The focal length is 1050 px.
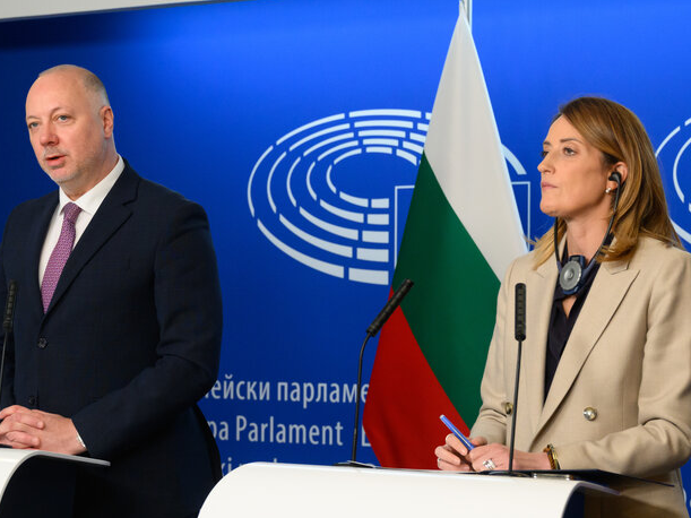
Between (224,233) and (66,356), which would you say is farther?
(224,233)

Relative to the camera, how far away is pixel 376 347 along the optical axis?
4494 mm

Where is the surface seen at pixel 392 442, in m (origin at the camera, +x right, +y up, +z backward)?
(0.18, -0.70, -4.01)

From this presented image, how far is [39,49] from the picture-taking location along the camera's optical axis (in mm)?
5130

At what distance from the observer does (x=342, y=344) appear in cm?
457

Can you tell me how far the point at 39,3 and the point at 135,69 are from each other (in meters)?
0.56

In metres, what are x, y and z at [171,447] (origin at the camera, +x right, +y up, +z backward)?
(-0.42, -0.46, -2.56)

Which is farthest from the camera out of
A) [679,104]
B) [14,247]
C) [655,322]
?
[679,104]

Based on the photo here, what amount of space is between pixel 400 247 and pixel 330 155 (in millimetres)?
713

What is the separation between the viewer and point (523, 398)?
2410mm

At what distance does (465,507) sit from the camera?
5.60ft

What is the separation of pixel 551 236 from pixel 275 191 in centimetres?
228

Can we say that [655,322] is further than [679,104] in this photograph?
No

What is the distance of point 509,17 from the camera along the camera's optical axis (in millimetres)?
4355

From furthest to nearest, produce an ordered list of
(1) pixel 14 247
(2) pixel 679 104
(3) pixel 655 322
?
(2) pixel 679 104
(1) pixel 14 247
(3) pixel 655 322

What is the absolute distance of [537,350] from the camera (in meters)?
2.39

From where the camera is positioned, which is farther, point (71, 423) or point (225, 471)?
point (225, 471)

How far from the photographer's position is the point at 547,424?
2.33m

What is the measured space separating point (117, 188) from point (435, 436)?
1.77 m

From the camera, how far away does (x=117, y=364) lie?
8.41 ft

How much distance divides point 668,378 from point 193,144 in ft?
10.2

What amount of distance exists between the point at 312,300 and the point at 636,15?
179 cm

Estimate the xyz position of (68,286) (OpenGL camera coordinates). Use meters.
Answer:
(-0.69, -0.07, -2.59)
